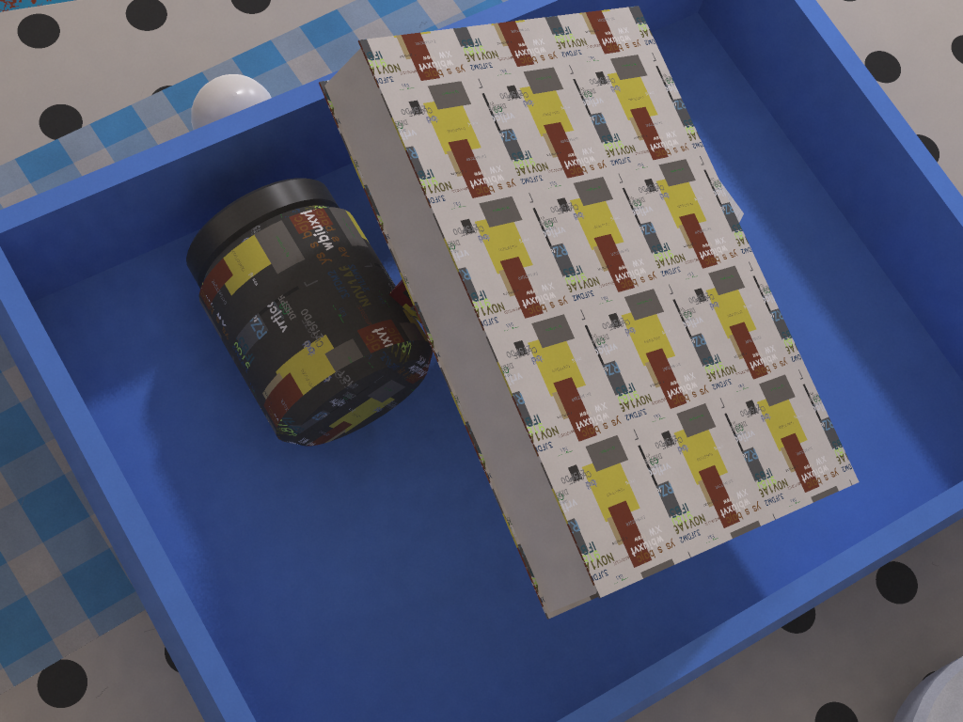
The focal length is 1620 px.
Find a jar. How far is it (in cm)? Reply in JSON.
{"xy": [307, 311], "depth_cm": 66.3}
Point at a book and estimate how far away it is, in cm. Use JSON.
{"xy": [585, 293], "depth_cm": 63.3}
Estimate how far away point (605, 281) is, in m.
0.642
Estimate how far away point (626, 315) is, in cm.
64.1
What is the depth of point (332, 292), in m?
0.667
